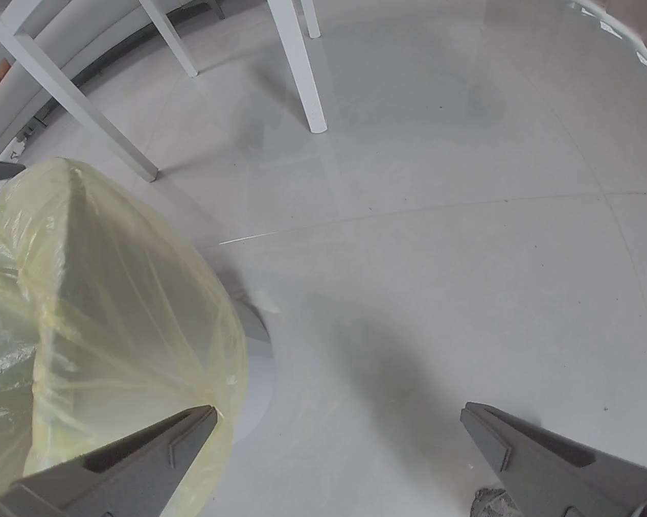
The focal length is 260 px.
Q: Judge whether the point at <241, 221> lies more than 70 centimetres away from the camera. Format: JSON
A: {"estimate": false}
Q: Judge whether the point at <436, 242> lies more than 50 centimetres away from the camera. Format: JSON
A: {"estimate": false}
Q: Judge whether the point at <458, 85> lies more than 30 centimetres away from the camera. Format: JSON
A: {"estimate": true}
